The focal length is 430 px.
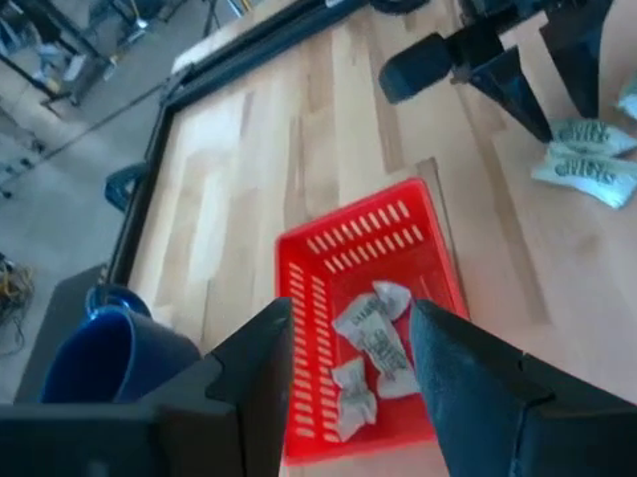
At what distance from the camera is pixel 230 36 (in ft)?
2.185

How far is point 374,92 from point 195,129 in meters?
0.274

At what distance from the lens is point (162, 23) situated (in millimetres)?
3678

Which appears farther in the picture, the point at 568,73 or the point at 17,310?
the point at 17,310

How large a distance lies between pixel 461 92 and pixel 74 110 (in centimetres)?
420.8

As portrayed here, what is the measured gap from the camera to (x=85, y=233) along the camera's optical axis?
250.2cm

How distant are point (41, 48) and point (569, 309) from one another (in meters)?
4.637

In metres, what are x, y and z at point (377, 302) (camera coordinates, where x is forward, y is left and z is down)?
(0.290, -0.040, 0.044)

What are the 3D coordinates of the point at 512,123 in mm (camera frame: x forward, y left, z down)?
(322, -145, -86)

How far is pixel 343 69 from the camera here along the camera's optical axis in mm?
476

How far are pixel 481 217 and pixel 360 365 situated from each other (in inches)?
5.11

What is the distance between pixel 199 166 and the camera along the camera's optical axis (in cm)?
53.1

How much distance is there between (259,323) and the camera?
0.291 ft

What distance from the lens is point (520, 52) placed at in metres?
0.354

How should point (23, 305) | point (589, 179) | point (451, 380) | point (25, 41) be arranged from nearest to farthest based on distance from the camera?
point (451, 380) < point (589, 179) < point (23, 305) < point (25, 41)

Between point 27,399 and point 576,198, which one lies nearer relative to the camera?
point 576,198

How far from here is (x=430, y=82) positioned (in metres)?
0.262

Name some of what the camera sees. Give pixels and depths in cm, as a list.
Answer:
- dark blue mug (112, 358): 34.4 cm
- red bin (351, 219): 29.2 cm
